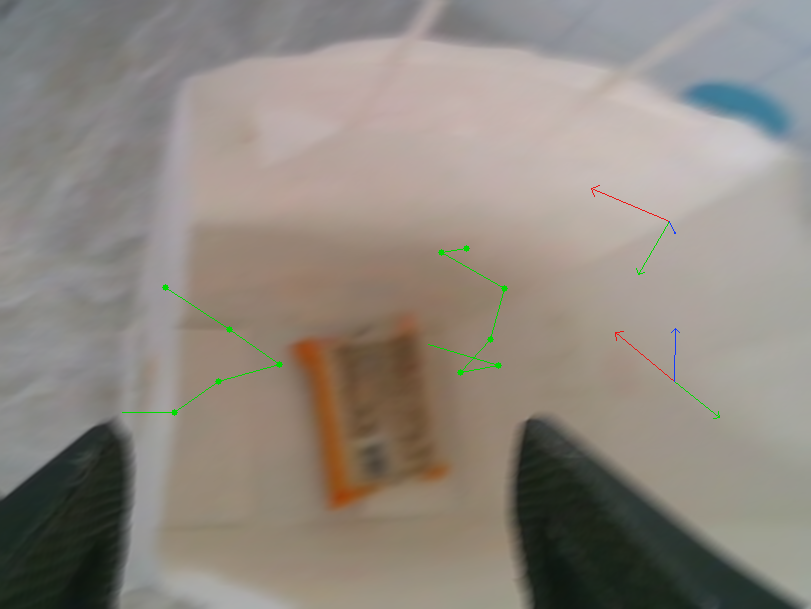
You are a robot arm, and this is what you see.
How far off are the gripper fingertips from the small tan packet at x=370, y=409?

33.3 cm

